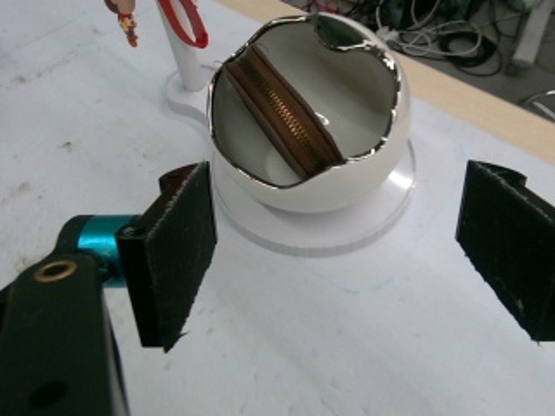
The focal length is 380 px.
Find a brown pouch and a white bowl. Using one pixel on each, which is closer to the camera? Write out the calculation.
Brown pouch: pixel (283, 113), depth ≈ 20.7 cm
White bowl: pixel (335, 63), depth ≈ 24.4 cm
Depths: 20.7 < 24.4
Closer: brown pouch
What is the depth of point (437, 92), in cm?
39.1
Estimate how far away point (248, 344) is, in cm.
24.3
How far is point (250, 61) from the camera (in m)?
0.223
